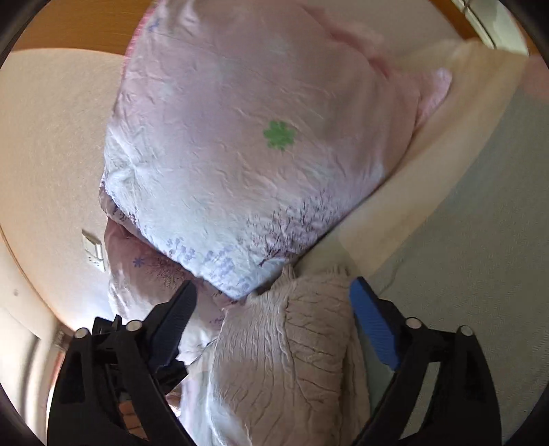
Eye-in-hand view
- Estimate the distance between the camera and the white wall switch @ (93, 254). [mm] Format: JSON
- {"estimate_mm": 513}
- What's the distance between the white wall switch @ (93, 254) and the spot at pixel (239, 188)? [mm] Format: JSON
- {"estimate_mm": 661}
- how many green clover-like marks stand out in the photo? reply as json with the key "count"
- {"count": 1}
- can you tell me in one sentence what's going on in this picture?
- a black gripper is reaching toward a crumpled greyish-beige cloth, with pale floral-patterned pillows behind it and a smooth grey surface to the right.
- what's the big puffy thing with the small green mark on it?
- a pillow
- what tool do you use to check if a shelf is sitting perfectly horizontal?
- a spirit level
